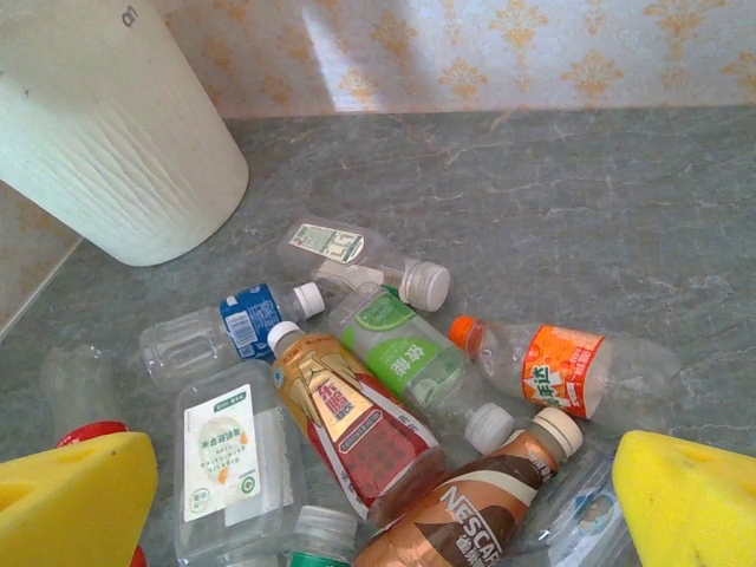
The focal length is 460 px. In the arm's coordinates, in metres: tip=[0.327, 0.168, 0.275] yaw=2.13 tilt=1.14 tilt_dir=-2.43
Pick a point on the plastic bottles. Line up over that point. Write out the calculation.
Plastic bottles: at (356, 427)
Going straight down, the gripper lands: below the image
Offset right in the image ≈ -0.080 m
Offset up in the image ≈ 0.081 m
Image right, in the arm's axes = (cos(yaw), sin(yaw)) = (cos(2.13), sin(2.13)) = (-0.531, 0.848)
Image up, in the arm's axes = (-sin(yaw), cos(yaw)) = (-0.848, -0.531)
Move = offset right * image right + offset up * image up = -0.080 * (-0.531, 0.848) + 0.081 * (-0.848, -0.531) = (-0.026, -0.111) m
Goal = tip + move = (0.327, 0.168) + (-0.026, -0.111) = (0.301, 0.057) m
Distance to move = sqrt((-0.026)^2 + (-0.111)^2) = 0.114 m
Lined up to begin with (within 0.02 m)? 0.114 >= 0.02, so no
